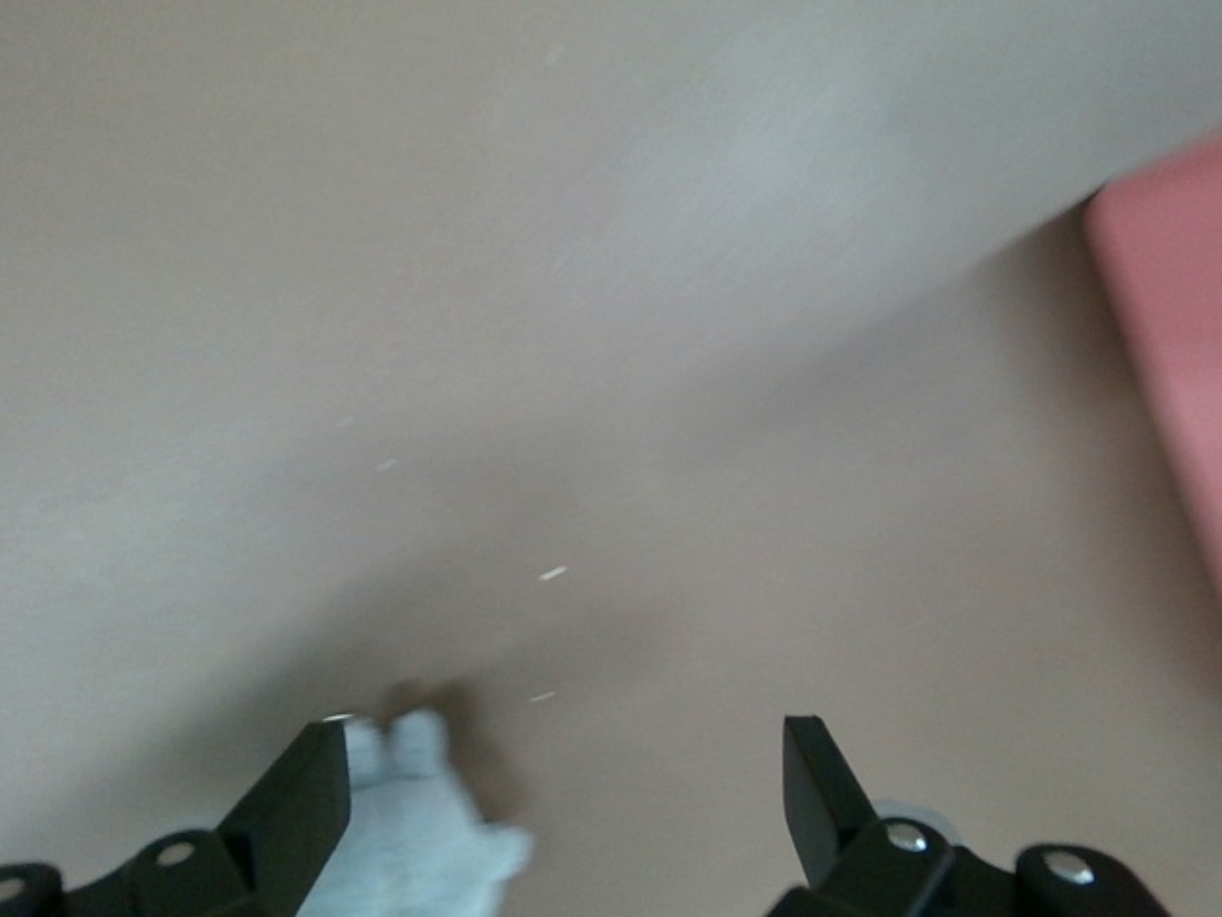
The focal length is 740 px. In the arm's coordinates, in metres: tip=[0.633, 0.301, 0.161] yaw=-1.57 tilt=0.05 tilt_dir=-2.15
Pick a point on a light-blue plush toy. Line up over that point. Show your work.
Light-blue plush toy: pixel (417, 854)
Where the gripper would land: (573, 548)
Error right in the picture ≈ -0.056 m
Error up in the picture ≈ -0.090 m
Picture right, in the arm's axes = (cos(yaw), sin(yaw)) = (cos(-1.57), sin(-1.57)) = (0.001, -1.000)
Picture up, in the arm's axes = (-sin(yaw), cos(yaw)) = (1.000, 0.001)
Move = error right × picture right + error up × picture up = -0.056 × (0.001, -1.000) + (-0.090) × (1.000, 0.001) = (-0.090, 0.056) m
Target = tip + move = (0.633, 0.301) + (-0.090, 0.056) = (0.543, 0.357) m
Distance to move = √((-0.090)² + 0.056²) = 0.106 m
Lined up before the move (within 0.02 m)? 0.106 ≥ 0.02, so no
